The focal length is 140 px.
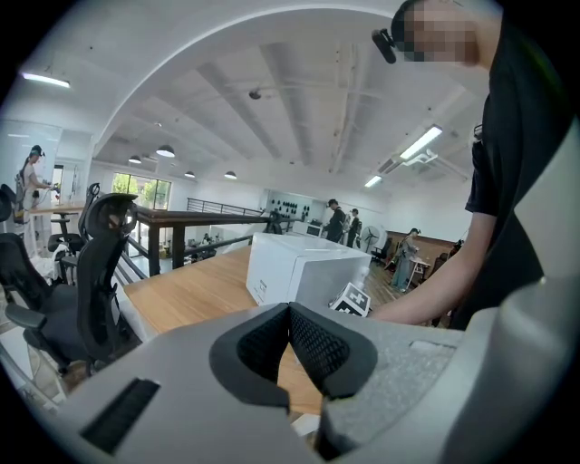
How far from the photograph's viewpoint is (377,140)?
2772mm

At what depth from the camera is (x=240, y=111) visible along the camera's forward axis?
2.83 metres

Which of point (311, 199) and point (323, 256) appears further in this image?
point (311, 199)

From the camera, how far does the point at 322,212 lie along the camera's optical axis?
552.3cm

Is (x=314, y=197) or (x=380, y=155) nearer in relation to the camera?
(x=380, y=155)

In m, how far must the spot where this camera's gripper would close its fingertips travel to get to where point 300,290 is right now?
0.23

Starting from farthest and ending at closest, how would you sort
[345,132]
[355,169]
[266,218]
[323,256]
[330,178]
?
1. [330,178]
2. [355,169]
3. [345,132]
4. [266,218]
5. [323,256]

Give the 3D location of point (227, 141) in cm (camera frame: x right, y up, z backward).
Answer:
(-222.6, 336.3, -426.1)

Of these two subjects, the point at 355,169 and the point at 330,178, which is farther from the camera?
the point at 330,178

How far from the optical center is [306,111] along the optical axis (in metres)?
2.64

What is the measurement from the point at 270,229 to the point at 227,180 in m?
4.94

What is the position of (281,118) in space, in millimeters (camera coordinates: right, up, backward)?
(-197, 3127, -3088)

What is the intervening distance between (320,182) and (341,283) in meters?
5.53

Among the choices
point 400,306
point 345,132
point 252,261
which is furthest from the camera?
point 345,132

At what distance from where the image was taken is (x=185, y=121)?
2934 mm

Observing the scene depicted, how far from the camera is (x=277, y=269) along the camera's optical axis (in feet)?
1.28

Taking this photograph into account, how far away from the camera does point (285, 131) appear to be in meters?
3.68

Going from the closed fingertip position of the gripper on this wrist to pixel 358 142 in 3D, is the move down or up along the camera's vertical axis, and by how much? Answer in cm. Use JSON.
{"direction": "up", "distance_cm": 255.8}

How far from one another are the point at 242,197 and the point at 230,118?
307.7 cm

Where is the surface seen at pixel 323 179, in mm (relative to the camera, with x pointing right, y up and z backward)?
(1417, 2207, -5367)

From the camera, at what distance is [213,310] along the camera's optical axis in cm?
39.3

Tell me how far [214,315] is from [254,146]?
5.84m

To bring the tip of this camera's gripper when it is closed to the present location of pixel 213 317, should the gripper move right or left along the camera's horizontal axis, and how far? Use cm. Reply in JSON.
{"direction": "left", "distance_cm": 24.6}

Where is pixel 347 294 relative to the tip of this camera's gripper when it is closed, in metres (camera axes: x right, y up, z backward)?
(0.112, -0.073, -0.145)

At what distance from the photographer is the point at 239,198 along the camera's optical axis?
5623 mm

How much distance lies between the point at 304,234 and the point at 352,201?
3.46m

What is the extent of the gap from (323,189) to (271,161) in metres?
2.56
